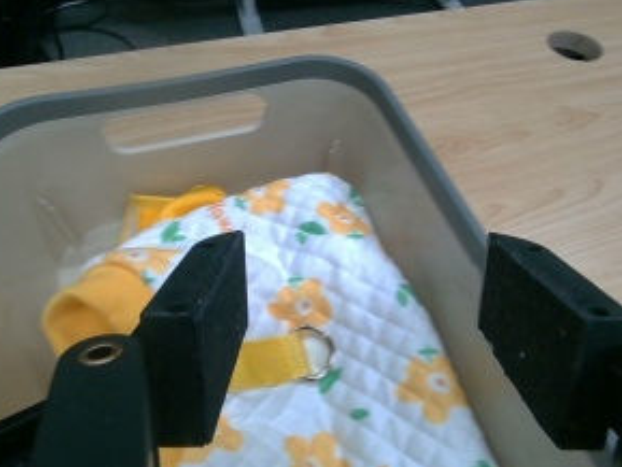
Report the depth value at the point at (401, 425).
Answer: That's 18.6 centimetres.
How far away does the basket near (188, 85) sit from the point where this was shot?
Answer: Looks like 22.6 centimetres.
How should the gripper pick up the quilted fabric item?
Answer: Pinch a raised fold of the fabric gently and lift slowly so it doesn't snag on the bin.
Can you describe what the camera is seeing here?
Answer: A plastic bin with a darker grey rim sits on a wooden-looking table, and inside it is a white quilted fabric item with orange flowers and green leaves. The fabric item has yellow-orange trim and a yellow strap with a metal ring. Two black gripper fingers reach into the view from the left and right.
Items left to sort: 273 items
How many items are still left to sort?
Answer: 273 items
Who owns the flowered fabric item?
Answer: The photo can't tell us who owns it.
